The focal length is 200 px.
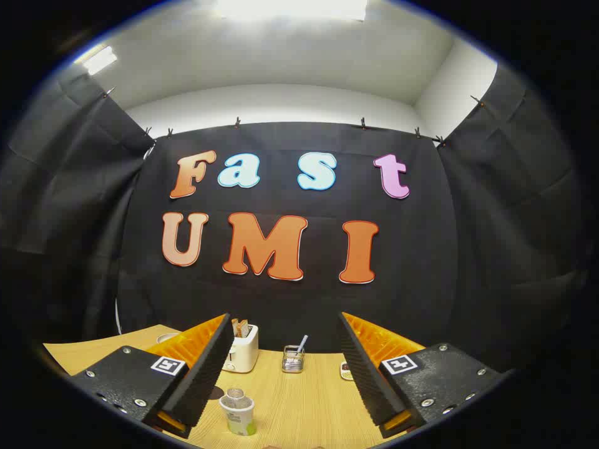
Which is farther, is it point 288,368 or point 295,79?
point 295,79

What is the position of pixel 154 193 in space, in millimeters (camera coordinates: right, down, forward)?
(-867, -226, 998)

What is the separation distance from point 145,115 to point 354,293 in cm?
282.0

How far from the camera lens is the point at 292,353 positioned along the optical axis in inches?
22.25

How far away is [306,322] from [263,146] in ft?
3.34

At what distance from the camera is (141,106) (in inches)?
64.15

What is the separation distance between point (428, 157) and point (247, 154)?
1031 mm

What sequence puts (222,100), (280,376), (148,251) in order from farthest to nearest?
1. (222,100)
2. (148,251)
3. (280,376)

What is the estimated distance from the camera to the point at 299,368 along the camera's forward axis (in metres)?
0.51

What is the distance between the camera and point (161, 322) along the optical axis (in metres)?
0.77

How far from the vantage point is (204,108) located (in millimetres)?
1509

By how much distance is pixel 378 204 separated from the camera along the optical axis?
0.87 metres

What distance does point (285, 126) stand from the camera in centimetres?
109.7

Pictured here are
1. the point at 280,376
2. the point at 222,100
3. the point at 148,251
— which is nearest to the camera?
the point at 280,376

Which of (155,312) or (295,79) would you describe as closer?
(155,312)

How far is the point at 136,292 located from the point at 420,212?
1.56 meters

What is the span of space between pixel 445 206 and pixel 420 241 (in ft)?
0.93

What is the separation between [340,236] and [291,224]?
212mm

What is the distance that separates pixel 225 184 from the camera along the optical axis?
3.135 ft

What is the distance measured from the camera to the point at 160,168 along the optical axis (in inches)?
42.24

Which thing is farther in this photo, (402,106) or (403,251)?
(402,106)

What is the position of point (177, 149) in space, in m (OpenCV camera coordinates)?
(-0.812, -0.593, 1.123)

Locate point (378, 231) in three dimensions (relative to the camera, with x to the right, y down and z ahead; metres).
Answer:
(0.335, 0.032, 0.823)
